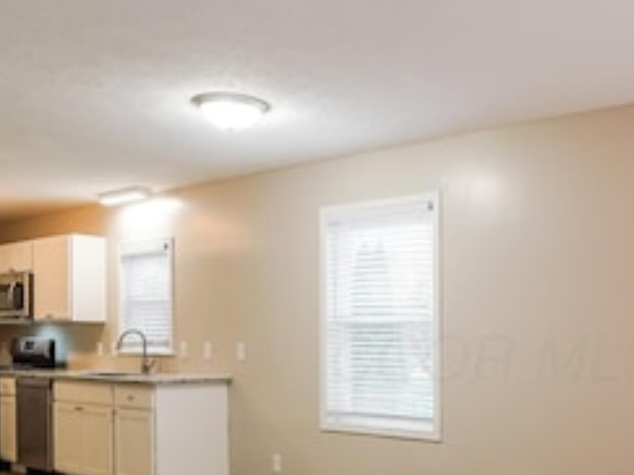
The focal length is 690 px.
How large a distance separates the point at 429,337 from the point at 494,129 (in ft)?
4.48

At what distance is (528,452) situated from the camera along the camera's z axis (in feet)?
12.3

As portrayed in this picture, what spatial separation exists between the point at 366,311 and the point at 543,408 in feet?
5.04

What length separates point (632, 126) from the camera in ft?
11.7

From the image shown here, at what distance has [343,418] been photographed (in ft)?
16.1

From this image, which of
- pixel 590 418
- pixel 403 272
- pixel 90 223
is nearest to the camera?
pixel 590 418

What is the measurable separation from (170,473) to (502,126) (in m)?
3.49

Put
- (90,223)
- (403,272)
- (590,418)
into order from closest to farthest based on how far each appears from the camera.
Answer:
(590,418) < (403,272) < (90,223)

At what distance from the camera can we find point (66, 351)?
25.1ft

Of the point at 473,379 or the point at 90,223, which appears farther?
the point at 90,223

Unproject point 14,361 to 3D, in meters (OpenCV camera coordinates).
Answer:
(-2.95, 1.36, 7.98)

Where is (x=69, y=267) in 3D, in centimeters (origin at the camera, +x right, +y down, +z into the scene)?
(-211, 35, 707)

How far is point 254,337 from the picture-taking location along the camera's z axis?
5605 millimetres

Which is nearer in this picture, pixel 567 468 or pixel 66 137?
pixel 567 468

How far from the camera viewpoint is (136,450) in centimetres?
548

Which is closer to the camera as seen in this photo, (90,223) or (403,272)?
(403,272)

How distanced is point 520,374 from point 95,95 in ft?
8.91

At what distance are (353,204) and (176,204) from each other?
201cm

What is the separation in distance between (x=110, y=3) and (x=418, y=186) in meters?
2.10

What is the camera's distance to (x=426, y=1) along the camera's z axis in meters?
2.78

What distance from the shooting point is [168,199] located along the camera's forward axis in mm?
6509

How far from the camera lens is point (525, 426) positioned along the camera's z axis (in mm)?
3780

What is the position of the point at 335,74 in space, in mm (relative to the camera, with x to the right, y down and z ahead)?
(135, -755, 3579)
